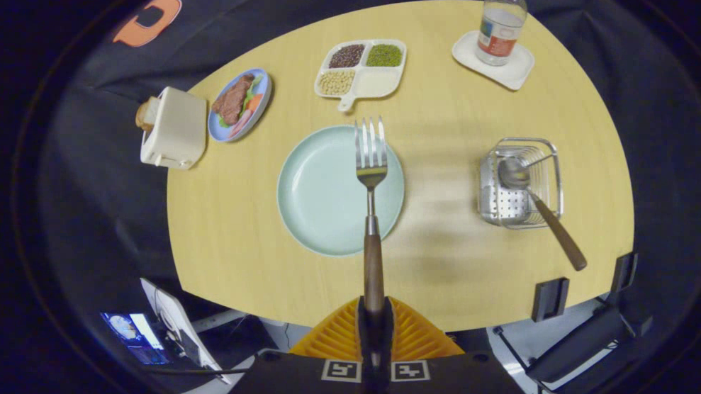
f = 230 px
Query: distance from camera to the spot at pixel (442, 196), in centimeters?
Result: Depth: 29.4 centimeters.
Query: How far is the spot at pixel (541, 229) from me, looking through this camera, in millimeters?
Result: 232 millimeters, roughly.
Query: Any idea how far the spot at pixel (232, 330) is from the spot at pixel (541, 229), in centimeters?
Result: Estimated: 171.2 centimeters.
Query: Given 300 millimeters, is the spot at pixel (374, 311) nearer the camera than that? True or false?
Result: True
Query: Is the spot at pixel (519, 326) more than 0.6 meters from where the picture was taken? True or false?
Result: True
